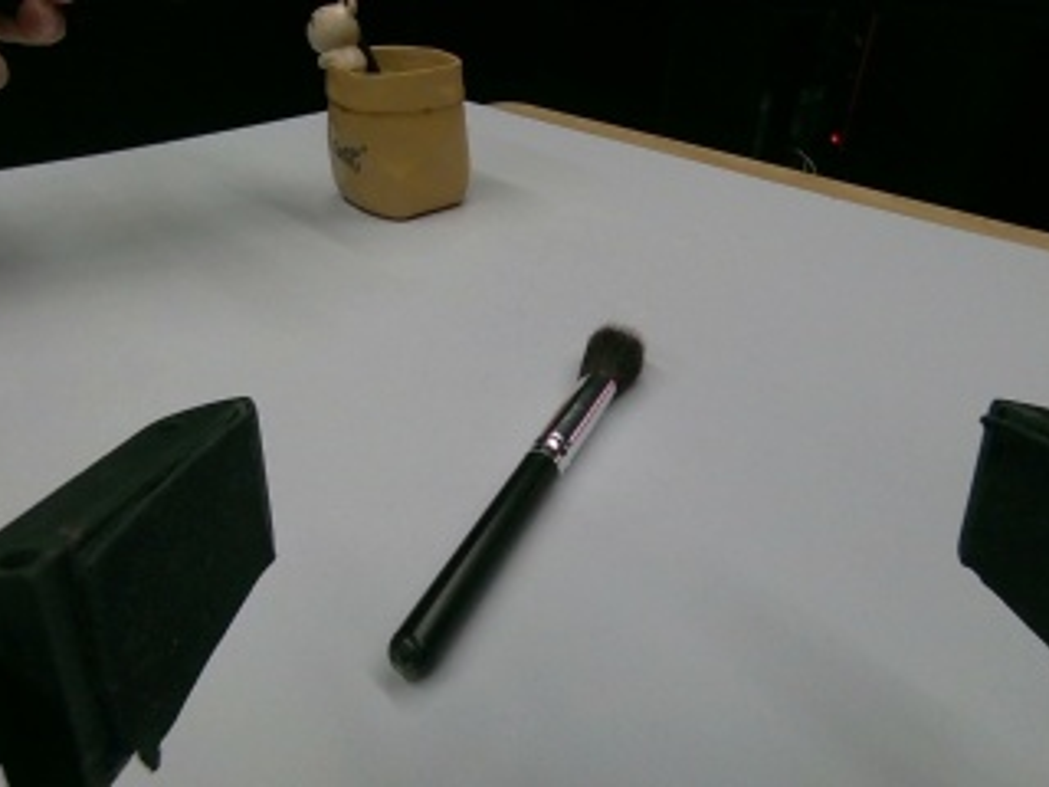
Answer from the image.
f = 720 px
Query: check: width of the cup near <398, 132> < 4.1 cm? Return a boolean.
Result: false
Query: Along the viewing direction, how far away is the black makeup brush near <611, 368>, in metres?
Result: The black makeup brush near <611, 368> sits about 0.243 m away.
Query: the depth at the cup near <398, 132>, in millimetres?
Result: 369 mm from the camera.
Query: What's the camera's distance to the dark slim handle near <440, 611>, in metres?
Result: 0.163 m from the camera.
